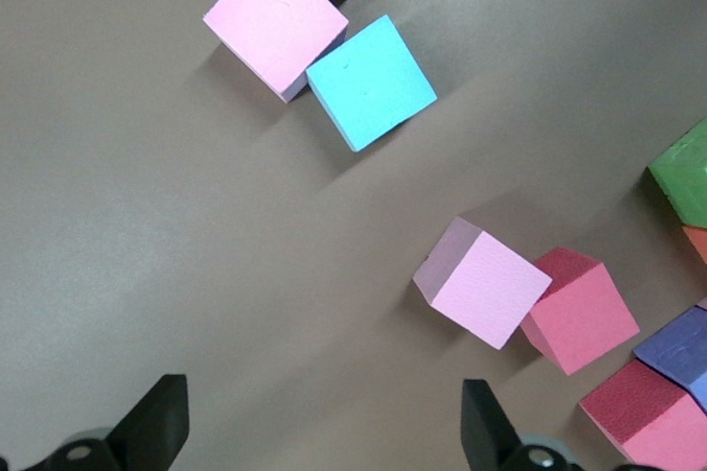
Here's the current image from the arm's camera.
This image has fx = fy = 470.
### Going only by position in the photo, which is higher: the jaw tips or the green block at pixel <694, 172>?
The green block at pixel <694, 172> is higher in the photo.

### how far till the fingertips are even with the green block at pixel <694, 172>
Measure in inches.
The forward distance from the fingertips along the tool axis to the green block at pixel <694, 172> is 6.3 in.

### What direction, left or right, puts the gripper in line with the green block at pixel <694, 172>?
With the gripper as reference, the green block at pixel <694, 172> sits to the right.

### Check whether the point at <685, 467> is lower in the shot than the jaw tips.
Yes.

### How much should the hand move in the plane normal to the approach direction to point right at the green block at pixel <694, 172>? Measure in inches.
To center the green block at pixel <694, 172> on the tool axis, the gripper moves 9.5 in right and 3.4 in up.

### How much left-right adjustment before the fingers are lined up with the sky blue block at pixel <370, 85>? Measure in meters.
Laterally, the sky blue block at pixel <370, 85> lies away from the gripper tips by 0.020 m right.

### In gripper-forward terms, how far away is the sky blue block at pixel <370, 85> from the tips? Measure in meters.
The sky blue block at pixel <370, 85> lies ahead of the gripper tips, along the gripper axis, by 0.130 m.

